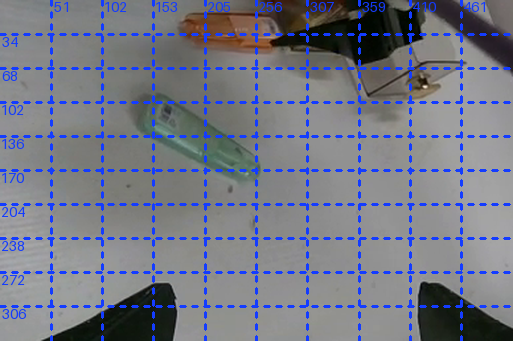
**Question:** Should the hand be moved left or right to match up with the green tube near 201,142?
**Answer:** left

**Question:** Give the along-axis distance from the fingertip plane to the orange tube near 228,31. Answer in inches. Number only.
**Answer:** 10.4

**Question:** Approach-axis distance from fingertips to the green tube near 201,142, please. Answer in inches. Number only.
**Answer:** 6.6

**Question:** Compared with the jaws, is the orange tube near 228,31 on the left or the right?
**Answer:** left

